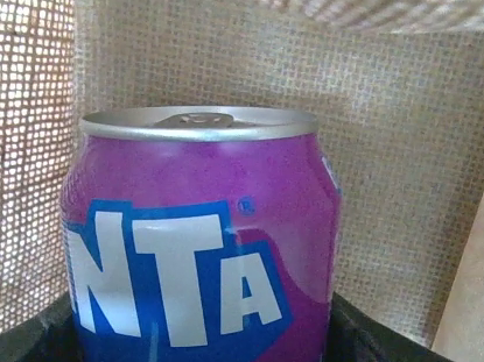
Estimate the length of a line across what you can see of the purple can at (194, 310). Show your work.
Actual span ≈ 5.5 cm
Opposite edges: (74, 310), (328, 310)
Apparent span = 328 - 74 = 254 px
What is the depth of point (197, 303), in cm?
8.5
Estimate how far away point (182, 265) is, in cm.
8.2
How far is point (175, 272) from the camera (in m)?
0.083
